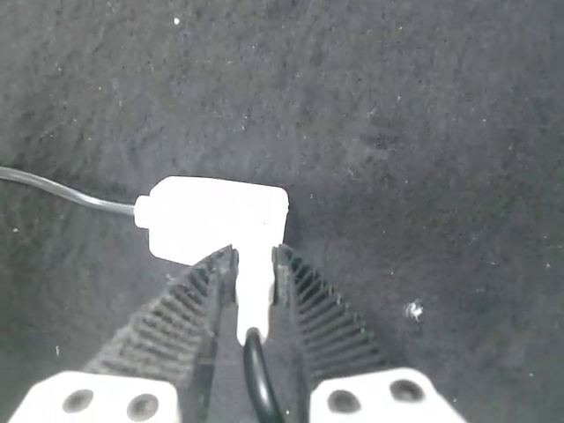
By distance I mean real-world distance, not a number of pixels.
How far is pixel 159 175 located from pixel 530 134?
138 millimetres

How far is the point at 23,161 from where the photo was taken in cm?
15.9

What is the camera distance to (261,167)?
153 mm

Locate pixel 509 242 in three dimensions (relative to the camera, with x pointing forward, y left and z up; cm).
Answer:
(15.3, -8.8, -1.4)

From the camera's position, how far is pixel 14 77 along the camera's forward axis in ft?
0.497

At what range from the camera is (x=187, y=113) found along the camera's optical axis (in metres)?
0.150

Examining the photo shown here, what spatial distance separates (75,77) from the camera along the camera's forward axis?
15.0 centimetres

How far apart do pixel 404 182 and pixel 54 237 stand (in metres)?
0.142

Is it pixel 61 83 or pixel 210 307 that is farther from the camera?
pixel 61 83

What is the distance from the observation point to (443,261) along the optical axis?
6.12 inches

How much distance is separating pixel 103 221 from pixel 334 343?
0.114 metres

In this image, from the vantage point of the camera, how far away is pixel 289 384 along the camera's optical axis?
0.561 feet

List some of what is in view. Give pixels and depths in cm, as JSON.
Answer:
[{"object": "white plug", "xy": [254, 295], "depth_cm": 11.9}]

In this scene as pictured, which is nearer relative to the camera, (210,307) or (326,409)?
(326,409)

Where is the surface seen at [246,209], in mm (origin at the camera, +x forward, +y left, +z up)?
(137, 11, -1)

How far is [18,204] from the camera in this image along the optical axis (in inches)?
6.44

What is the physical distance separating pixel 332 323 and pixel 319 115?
8.1 cm
